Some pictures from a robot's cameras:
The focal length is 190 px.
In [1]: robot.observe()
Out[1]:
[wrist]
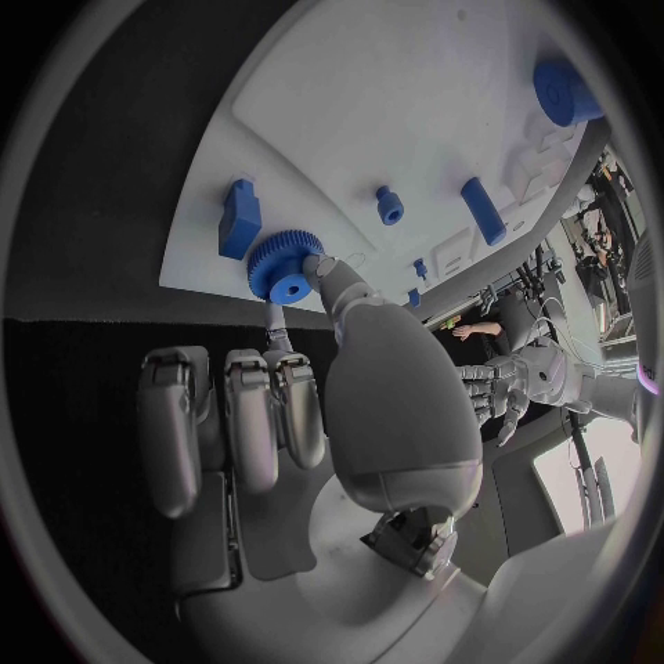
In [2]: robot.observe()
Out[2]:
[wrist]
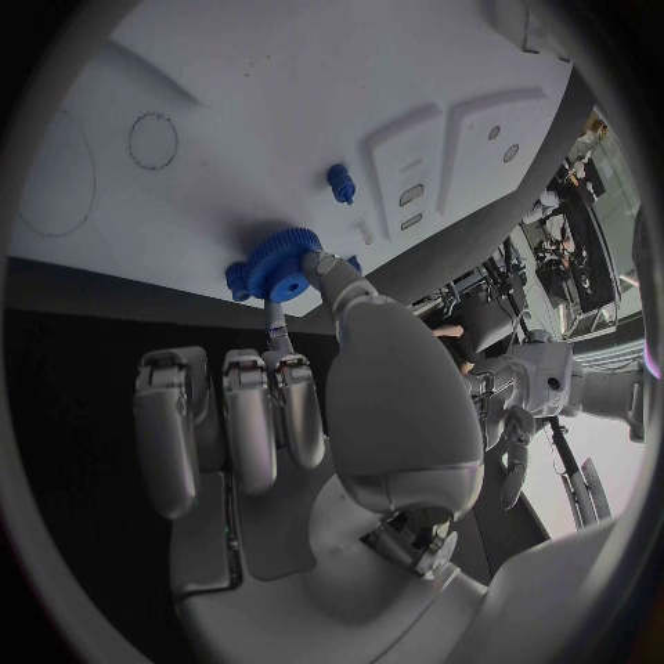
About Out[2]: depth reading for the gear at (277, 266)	12.8 centimetres.
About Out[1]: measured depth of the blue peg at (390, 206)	8.1 centimetres.
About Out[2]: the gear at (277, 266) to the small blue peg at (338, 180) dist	6.3 centimetres.
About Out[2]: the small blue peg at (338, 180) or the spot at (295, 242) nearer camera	The small blue peg at (338, 180).
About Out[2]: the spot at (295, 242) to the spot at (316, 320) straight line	23.2 centimetres.
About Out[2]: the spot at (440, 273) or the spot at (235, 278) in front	The spot at (235, 278).
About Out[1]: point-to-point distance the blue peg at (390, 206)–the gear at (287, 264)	7.4 centimetres.
